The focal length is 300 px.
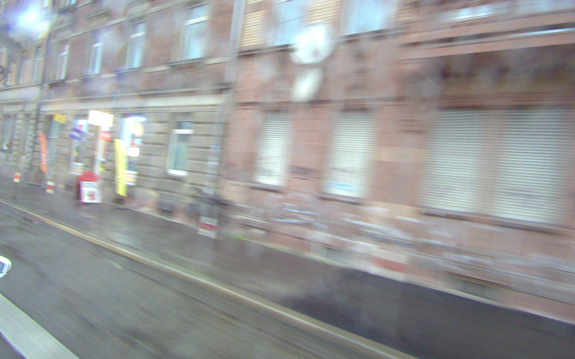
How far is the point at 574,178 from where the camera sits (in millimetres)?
4658

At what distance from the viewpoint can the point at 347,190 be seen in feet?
22.2

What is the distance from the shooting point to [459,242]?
5384 mm

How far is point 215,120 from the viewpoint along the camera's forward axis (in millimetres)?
8582

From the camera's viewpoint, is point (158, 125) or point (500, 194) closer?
point (500, 194)

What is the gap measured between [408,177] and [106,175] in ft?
35.6

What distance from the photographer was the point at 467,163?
18.4ft

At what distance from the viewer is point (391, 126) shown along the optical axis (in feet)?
20.0

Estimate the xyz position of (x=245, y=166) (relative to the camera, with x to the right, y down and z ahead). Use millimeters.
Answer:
(-1175, -542, 7972)

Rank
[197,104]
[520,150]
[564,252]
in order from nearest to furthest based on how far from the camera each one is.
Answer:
[564,252] < [520,150] < [197,104]

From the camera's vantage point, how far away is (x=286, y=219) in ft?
23.4

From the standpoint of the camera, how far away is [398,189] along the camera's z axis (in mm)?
5925

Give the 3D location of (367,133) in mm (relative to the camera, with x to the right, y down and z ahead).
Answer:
(1759, -1161, 6595)

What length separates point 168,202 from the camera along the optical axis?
30.6ft

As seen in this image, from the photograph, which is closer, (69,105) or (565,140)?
(565,140)

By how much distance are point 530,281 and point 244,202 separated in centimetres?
607

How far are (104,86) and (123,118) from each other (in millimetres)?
1965

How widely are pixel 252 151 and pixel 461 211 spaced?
505 centimetres

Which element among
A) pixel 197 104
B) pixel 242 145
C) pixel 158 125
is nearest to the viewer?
pixel 242 145

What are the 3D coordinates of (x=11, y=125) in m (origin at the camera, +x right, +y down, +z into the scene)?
(-16.02, -3.47, 17.06)

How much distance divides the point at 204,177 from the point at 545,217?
7782 mm

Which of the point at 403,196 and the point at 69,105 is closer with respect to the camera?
the point at 403,196

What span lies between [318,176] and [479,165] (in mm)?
3165
